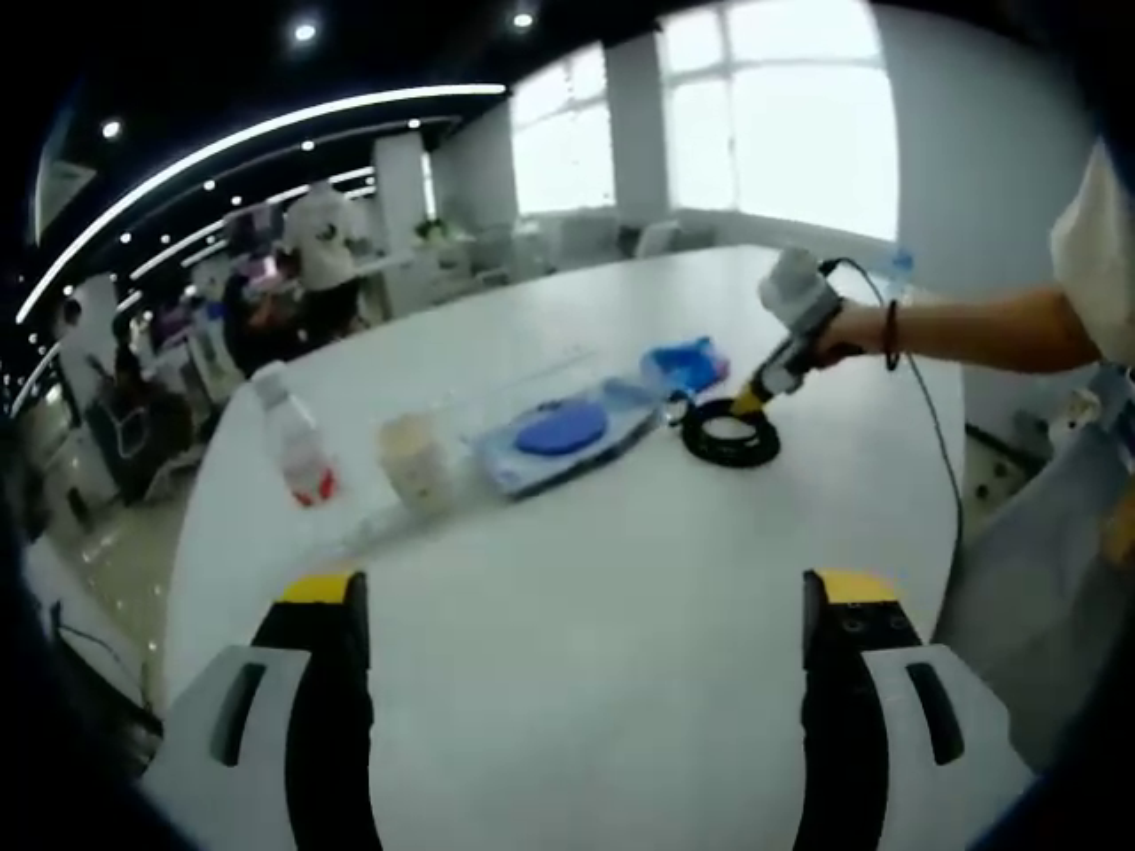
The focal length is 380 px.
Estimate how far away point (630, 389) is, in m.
0.444
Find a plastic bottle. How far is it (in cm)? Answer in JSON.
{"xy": [293, 435], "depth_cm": 21.9}
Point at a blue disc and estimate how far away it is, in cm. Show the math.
Location: (570, 426)
Edges: (514, 443), (606, 417)
Size in the image = √((606 − 514)² + (443 − 417)²) = 96 px
Real size ≈ 10.4 cm
Distance from the camera = focal length × real size / size in the image = 380 × 10.4 / 96 = 41.2 cm
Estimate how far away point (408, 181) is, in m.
4.100
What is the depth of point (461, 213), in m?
4.986
